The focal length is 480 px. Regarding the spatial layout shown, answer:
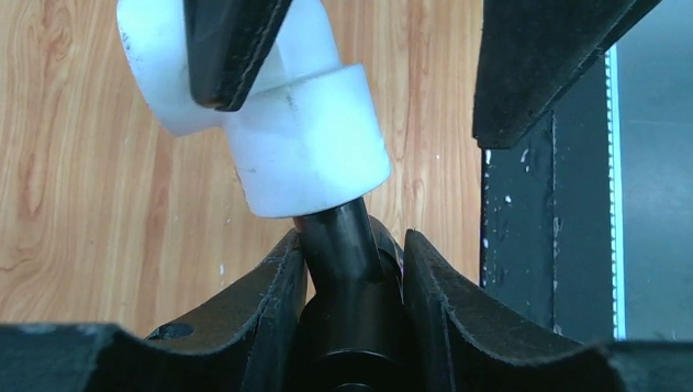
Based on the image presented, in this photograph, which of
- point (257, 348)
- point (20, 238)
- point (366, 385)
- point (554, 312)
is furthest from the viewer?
point (554, 312)

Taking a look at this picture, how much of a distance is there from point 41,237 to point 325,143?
13.69 inches

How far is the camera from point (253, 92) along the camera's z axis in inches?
4.00

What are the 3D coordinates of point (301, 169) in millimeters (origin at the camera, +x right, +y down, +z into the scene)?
(-10, -6, 104)

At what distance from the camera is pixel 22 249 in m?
0.36

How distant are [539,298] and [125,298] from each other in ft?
1.09

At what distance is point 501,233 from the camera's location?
0.41 m

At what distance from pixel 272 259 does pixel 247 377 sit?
0.05m

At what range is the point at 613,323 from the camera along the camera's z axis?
1.316 ft

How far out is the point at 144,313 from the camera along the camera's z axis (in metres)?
0.36

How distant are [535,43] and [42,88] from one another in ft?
1.30

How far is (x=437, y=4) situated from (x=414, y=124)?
0.12m

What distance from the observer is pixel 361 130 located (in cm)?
10.8

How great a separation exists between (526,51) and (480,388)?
8.7 cm

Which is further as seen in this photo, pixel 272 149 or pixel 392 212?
pixel 392 212

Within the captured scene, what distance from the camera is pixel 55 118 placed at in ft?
1.24

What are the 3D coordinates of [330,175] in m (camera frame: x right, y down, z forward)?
(-0.004, -0.005, 0.105)

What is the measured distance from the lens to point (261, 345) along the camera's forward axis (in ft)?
0.25

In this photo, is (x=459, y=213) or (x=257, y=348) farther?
(x=459, y=213)

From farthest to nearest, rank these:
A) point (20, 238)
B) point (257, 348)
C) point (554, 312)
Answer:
point (554, 312)
point (20, 238)
point (257, 348)

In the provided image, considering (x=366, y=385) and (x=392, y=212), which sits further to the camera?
(x=392, y=212)

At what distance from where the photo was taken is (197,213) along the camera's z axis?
0.38m

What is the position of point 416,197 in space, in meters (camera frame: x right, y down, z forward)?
(0.060, 0.001, 0.403)
